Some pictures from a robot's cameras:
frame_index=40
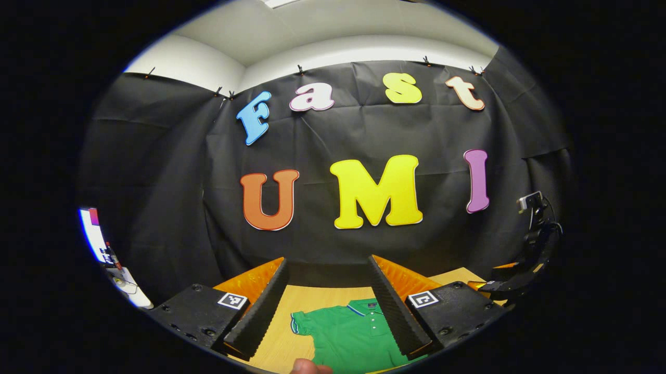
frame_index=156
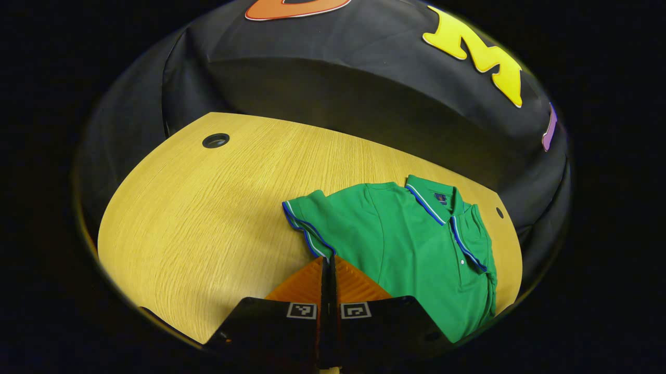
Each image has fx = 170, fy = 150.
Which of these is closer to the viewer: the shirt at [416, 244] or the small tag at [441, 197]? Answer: The shirt.
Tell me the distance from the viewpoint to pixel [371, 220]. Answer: Roughly 20.2 centimetres.
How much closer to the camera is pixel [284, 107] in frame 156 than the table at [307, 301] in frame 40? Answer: 20.5 centimetres.
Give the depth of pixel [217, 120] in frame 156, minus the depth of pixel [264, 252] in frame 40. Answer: -38.6 centimetres.
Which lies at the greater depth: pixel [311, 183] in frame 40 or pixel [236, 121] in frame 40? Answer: Pixel [236, 121] in frame 40.
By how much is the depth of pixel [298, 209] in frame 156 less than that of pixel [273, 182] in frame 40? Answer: 53.1 centimetres.
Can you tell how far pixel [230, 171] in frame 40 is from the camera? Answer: Roughly 75.8 centimetres.
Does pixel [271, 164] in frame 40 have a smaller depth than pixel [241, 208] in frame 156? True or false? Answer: False.
